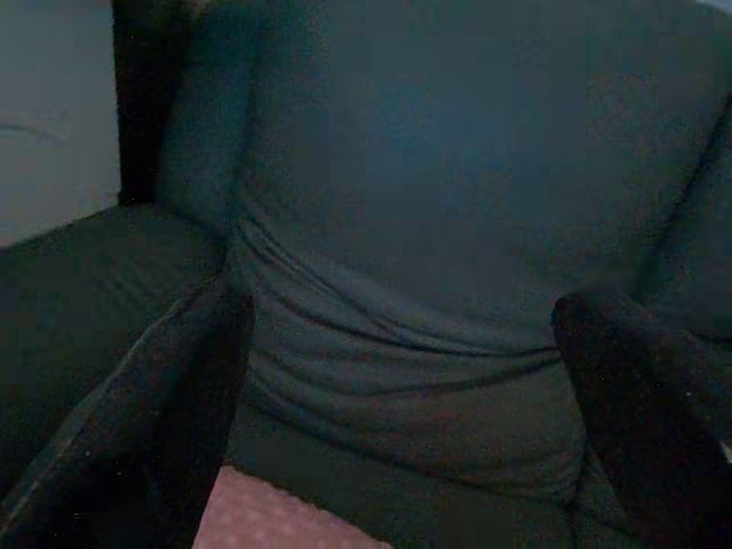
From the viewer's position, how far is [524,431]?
52.2 centimetres

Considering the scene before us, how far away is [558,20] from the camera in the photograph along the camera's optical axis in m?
0.445

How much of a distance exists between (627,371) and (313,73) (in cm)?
48.3

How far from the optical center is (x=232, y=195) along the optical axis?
1.950ft

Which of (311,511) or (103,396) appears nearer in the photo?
(103,396)

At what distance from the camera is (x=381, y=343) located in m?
0.522

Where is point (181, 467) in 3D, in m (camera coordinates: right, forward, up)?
(-0.026, 0.066, -0.028)

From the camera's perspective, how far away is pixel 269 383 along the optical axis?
0.552 meters

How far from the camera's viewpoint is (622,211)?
0.467 metres

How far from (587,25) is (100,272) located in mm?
570

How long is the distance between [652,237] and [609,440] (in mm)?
486

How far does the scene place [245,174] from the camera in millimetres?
565

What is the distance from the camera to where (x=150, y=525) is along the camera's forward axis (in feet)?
0.199

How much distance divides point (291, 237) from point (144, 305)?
19.1 cm

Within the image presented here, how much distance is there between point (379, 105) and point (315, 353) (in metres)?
0.280

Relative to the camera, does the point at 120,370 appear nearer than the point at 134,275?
Yes

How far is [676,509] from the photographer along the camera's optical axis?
2.53 inches

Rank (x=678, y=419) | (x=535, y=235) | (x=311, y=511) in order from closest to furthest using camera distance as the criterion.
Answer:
(x=678, y=419) → (x=311, y=511) → (x=535, y=235)

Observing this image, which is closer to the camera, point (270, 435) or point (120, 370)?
point (120, 370)

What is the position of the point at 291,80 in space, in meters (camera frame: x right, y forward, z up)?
(-0.084, 0.507, 0.202)

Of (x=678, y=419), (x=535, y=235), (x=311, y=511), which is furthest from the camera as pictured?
(x=535, y=235)

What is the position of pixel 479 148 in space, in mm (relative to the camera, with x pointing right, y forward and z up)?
(110, 459, 116)

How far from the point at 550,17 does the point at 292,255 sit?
0.357m
